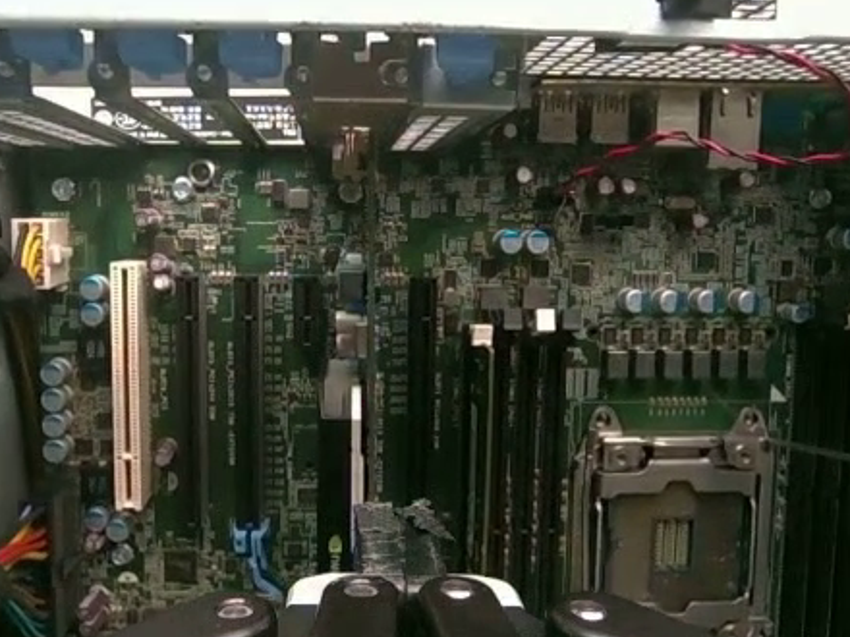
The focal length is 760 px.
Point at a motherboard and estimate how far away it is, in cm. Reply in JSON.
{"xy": [501, 342], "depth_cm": 26.0}
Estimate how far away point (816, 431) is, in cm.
28.2
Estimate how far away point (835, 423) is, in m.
0.281
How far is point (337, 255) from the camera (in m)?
0.267
